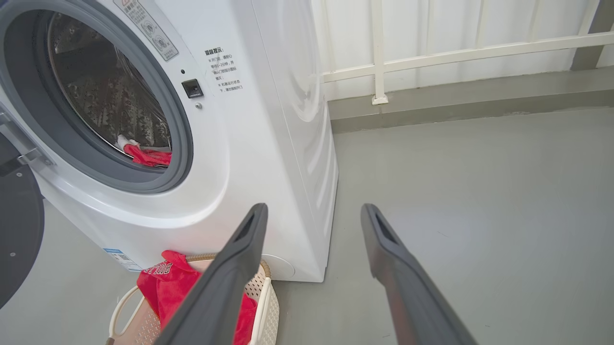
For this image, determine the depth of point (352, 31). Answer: 100 centimetres
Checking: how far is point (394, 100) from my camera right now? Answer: 110 centimetres
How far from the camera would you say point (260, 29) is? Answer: 28 centimetres
